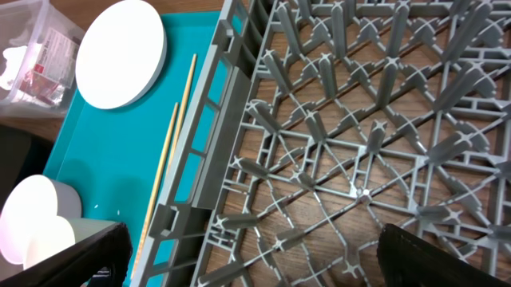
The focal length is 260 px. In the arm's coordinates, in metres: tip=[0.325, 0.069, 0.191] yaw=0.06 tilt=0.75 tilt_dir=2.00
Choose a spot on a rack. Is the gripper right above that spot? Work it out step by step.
Rack: at (360, 119)
Going straight down, the gripper lands at: (312, 222)
Gap right in the image ≈ 0.056 m
Gap up in the image ≈ 0.105 m
Image right, in the arm's axes = (cos(yaw), sin(yaw)) = (cos(0.06), sin(0.06)) = (0.998, 0.060)
Image up, in the arm's axes = (-sin(yaw), cos(yaw)) = (-0.060, 0.998)
Move = gap right × image right + gap up × image up = 0.056 × (0.998, 0.060) + 0.105 × (-0.060, 0.998) = (0.050, 0.108) m
New position = tip + move = (0.325, 0.069) + (0.050, 0.108) = (0.375, 0.177) m
Distance to move = √(0.050² + 0.108²) = 0.119 m
Lined up (within 0.02 m)? 0.119 ≥ 0.02, so no
